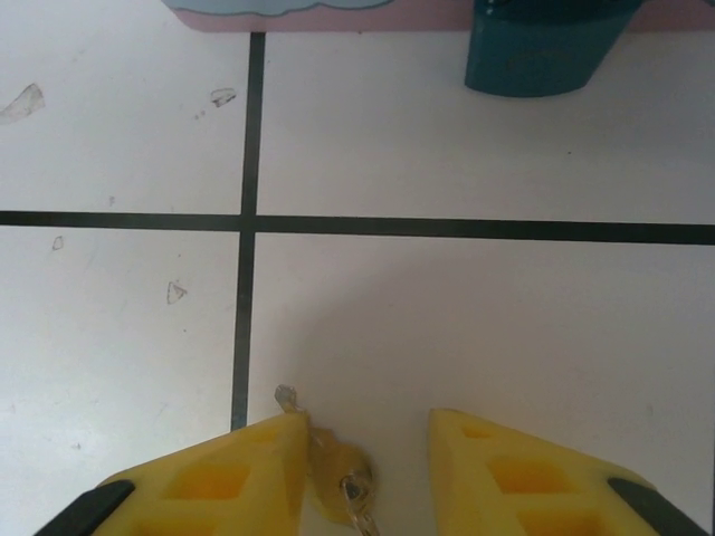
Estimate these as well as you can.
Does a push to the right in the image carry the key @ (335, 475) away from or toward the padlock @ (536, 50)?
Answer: toward
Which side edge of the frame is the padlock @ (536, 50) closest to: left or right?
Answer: right
